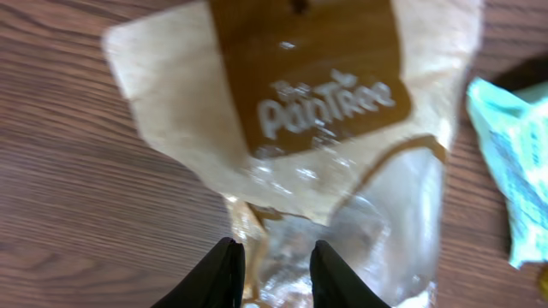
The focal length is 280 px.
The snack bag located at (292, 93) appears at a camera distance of 131 millimetres.
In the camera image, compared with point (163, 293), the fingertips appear higher.
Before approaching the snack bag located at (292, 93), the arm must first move 9 millimetres right and 40 millimetres up.
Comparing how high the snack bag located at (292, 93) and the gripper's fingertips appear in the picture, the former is higher.
